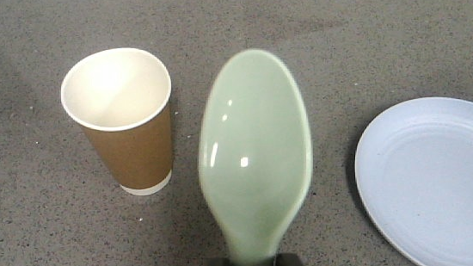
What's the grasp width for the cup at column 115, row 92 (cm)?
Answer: The cup at column 115, row 92: about 7.9 centimetres.
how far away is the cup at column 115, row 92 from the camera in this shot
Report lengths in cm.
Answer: It's roughly 39.3 centimetres from the lens.
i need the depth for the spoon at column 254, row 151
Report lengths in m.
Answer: I'd say 0.125 metres.
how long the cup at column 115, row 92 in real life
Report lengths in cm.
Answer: Estimated 12.4 centimetres.
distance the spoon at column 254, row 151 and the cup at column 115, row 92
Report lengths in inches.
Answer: Straight line: 12.0 inches.
